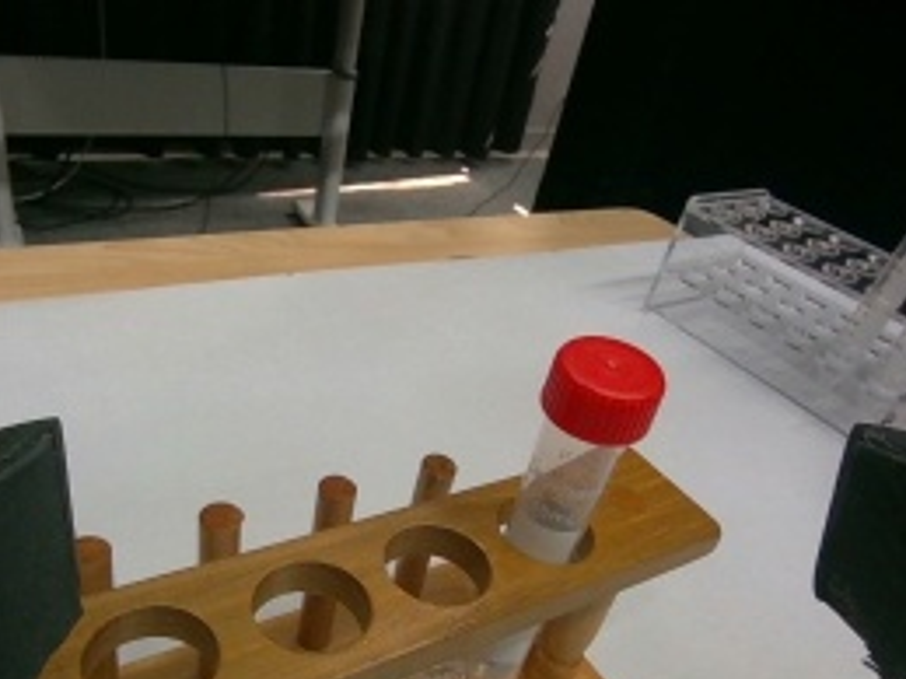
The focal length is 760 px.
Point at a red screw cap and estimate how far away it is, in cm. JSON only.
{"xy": [606, 383], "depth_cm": 13.8}
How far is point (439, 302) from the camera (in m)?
0.436
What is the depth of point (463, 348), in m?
0.401
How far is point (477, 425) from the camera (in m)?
0.348
